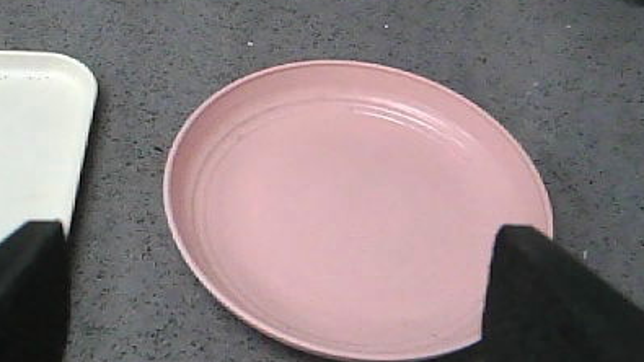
how much to nudge the hand left or right for the pink plate near (x=357, y=206)
(Unit: inches)
right: 1.7 inches
gripper pushed 5 inches where it points... still short of the pink plate near (x=357, y=206)?
yes
